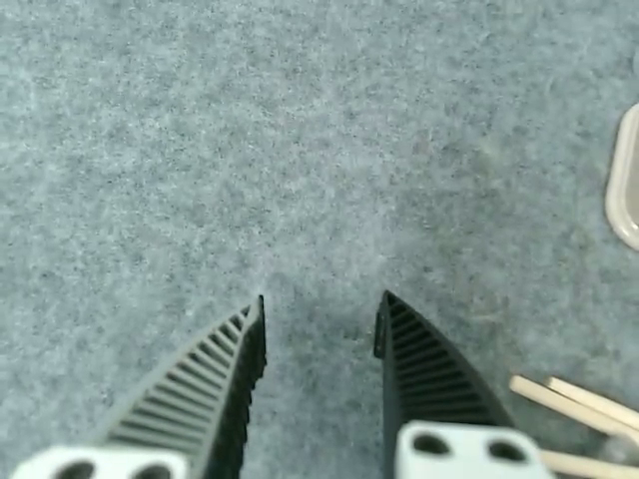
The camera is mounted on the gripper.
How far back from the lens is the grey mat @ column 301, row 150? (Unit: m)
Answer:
0.190
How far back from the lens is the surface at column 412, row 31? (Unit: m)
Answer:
0.210
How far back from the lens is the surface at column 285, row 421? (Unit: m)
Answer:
0.157
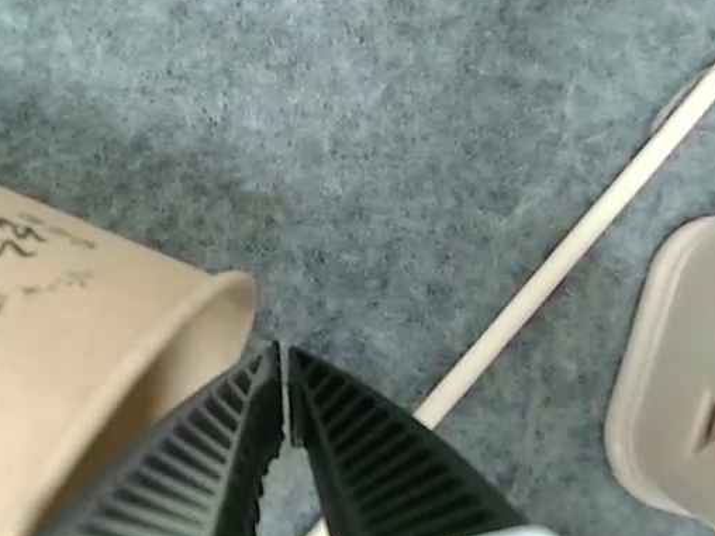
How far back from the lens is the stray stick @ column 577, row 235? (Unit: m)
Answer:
0.157
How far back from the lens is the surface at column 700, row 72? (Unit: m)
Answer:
0.160
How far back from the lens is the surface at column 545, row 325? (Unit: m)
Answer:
0.159
